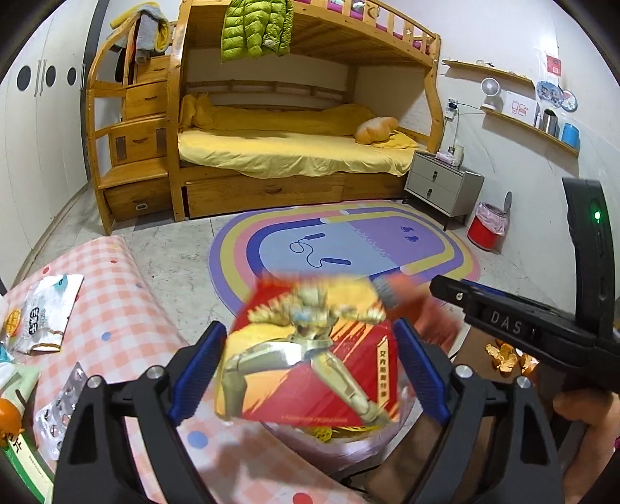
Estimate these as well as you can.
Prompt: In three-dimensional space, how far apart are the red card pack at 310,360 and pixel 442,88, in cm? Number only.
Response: 228.2

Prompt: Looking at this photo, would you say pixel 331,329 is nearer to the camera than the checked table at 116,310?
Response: Yes.

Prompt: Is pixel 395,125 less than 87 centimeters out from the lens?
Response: No.

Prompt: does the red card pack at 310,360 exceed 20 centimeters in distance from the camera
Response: No.

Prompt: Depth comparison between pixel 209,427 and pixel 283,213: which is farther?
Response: pixel 283,213

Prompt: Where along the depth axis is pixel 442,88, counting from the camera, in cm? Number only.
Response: 138.4

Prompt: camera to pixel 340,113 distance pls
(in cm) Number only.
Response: 223.6

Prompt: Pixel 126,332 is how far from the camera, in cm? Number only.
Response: 16.9

